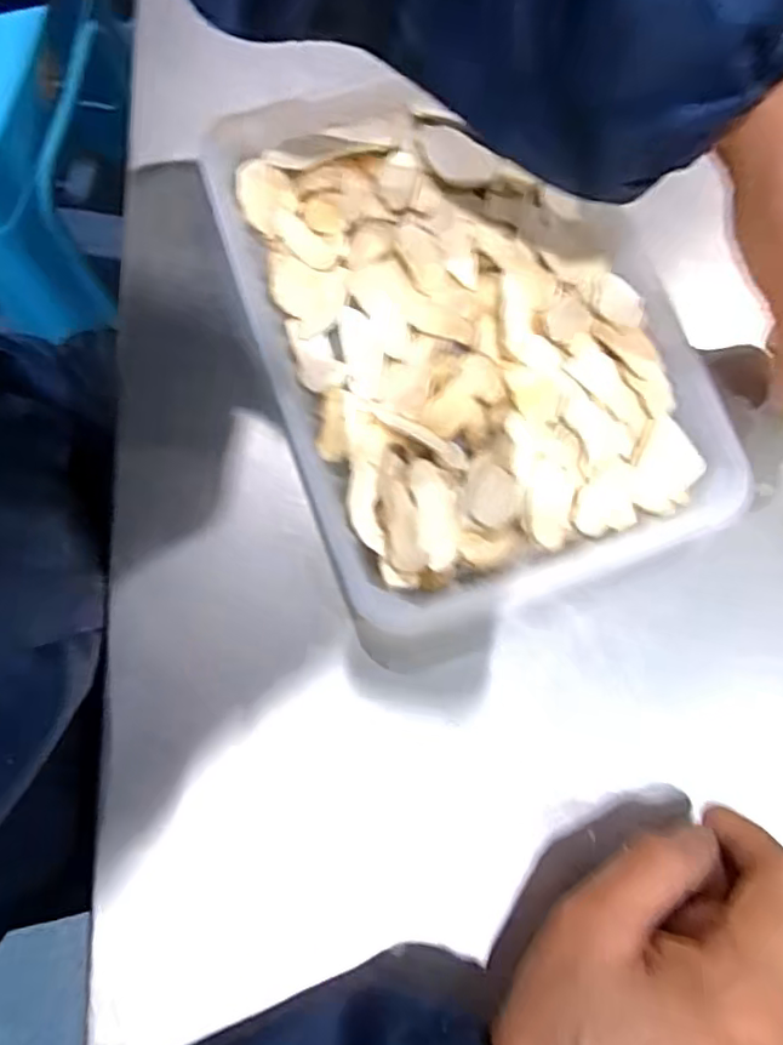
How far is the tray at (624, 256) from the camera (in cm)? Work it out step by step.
Opposite edges: (377, 85), (565, 587)
True size: about 23.0 cm
Size in the image = sqrt((565 - 377)^2 + (587 - 85)^2) = 536 px
Focal length: about 710 px
Depth = focal length * true size / size in the image = 710 * 23.0 / 536 = 30.5 cm
